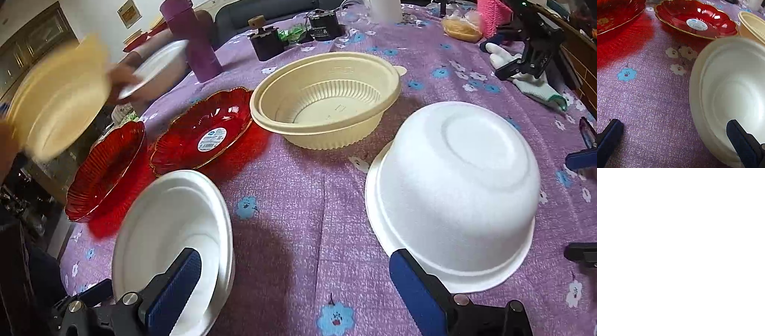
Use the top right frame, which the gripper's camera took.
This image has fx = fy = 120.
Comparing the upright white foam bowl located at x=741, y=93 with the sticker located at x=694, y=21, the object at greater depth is the sticker.
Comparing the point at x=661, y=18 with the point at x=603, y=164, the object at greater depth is the point at x=661, y=18.
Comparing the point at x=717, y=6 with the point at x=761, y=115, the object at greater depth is the point at x=717, y=6.
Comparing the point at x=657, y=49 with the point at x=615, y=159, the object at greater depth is the point at x=657, y=49.
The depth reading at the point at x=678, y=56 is 17 cm.
